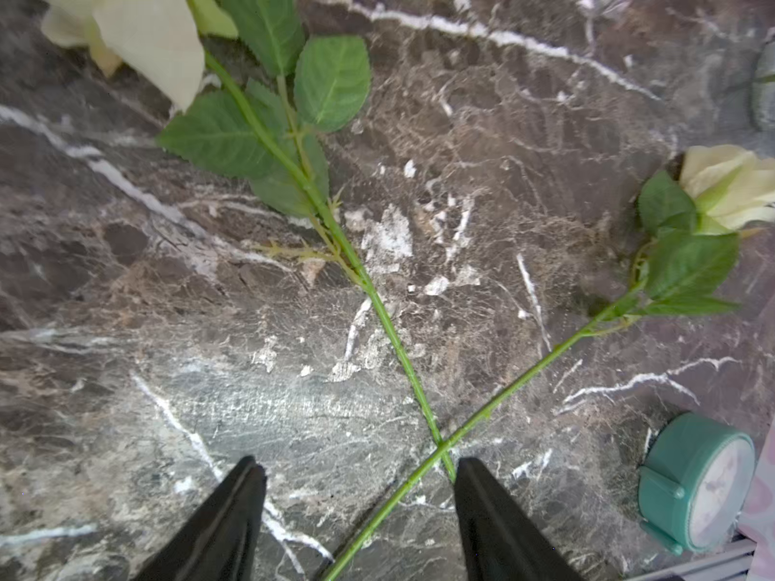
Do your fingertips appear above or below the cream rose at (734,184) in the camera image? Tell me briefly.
The fingertips appear below the cream rose at (734,184) in the camera image.
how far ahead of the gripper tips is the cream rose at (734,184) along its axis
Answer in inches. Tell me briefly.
That'd be 7 inches.
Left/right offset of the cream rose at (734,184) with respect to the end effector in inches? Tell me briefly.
Should be 11 inches to the right.
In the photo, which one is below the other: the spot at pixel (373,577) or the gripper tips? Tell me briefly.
The spot at pixel (373,577) appears below the gripper tips in the photo.
